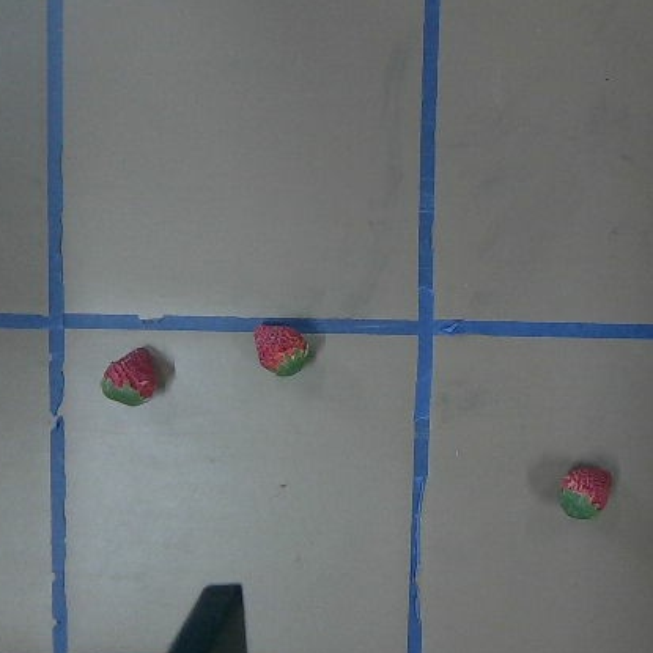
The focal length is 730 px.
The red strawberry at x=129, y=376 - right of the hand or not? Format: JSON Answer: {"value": false}
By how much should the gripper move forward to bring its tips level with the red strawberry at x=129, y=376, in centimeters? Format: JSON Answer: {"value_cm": 29.6}
